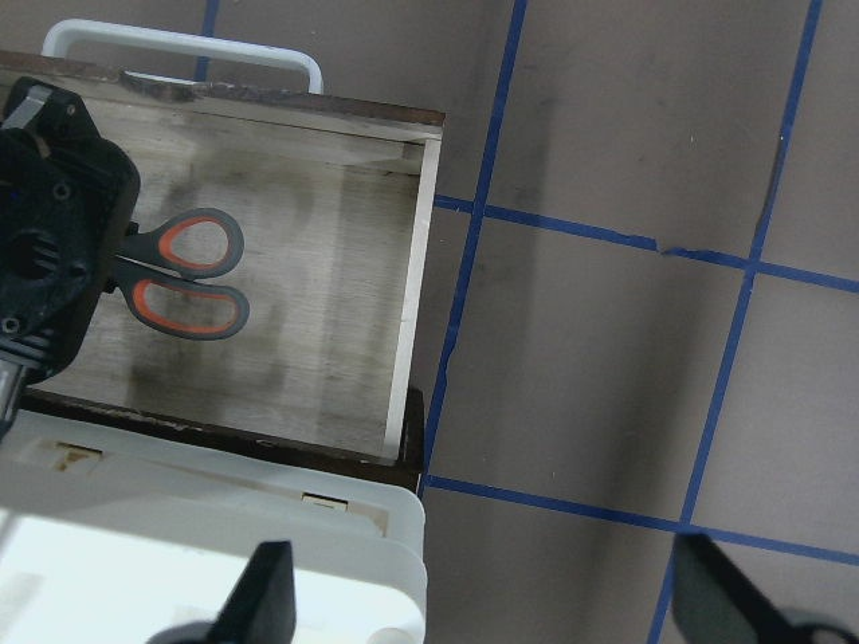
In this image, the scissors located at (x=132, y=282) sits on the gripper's left.
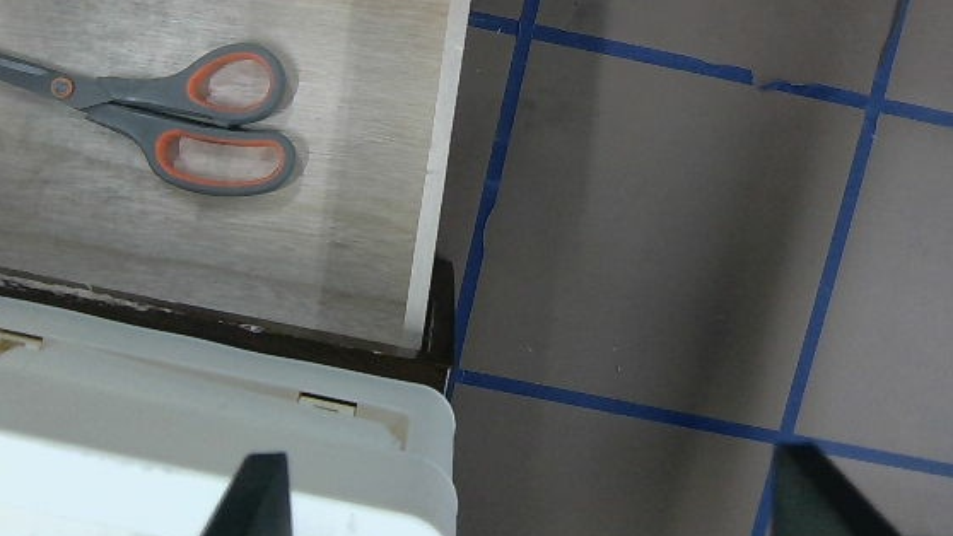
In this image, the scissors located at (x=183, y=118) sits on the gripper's left.
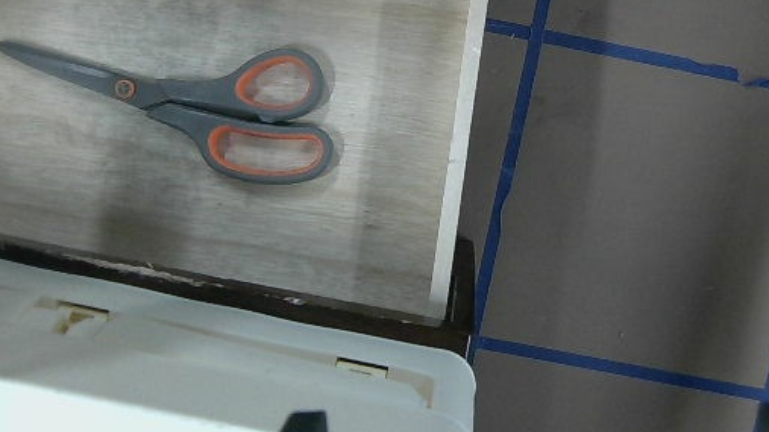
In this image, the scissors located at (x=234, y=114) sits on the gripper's left.
